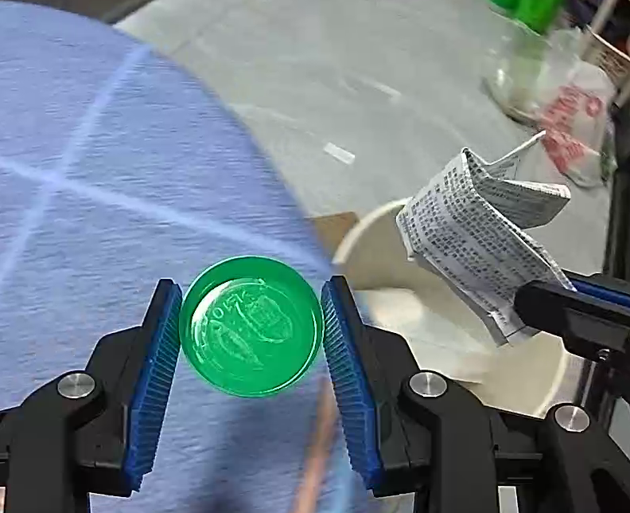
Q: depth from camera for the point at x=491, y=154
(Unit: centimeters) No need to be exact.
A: 113 cm
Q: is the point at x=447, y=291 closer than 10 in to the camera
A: No
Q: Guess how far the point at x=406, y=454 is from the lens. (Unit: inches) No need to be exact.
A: 3 in
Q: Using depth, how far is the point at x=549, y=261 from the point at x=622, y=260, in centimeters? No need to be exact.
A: 109 cm
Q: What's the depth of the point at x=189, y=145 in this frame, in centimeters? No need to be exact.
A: 24 cm
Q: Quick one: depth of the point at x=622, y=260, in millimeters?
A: 1017 mm
